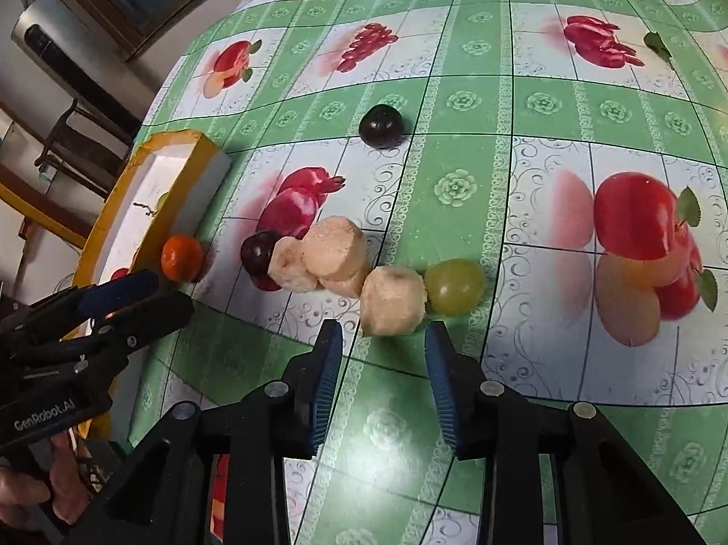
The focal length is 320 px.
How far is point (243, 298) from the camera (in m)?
0.186
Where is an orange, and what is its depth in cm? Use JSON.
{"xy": [182, 254], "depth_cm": 19.4}
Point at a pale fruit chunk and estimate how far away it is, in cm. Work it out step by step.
Pixel: (394, 296)
Opposite edges: (393, 266), (393, 335)
Size in pixels = 335 − 266 = 69 px
Actual size ≈ 2.9 cm
Distance from the camera = focal length × actual size / size in pixels = 320 × 2.9 / 69 = 13.4 cm
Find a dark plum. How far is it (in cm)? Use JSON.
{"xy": [383, 126], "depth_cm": 17.8}
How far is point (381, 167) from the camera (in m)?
0.188
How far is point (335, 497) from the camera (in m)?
0.119
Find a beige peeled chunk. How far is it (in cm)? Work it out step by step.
Pixel: (285, 268)
Opposite edges: (277, 241), (299, 292)
Size in pixels = √((299 − 277)² + (292 − 241)²) = 56 px
Actual size ≈ 2.9 cm
Distance from the camera = focal length × actual size / size in pixels = 320 × 2.9 / 56 = 16.6 cm
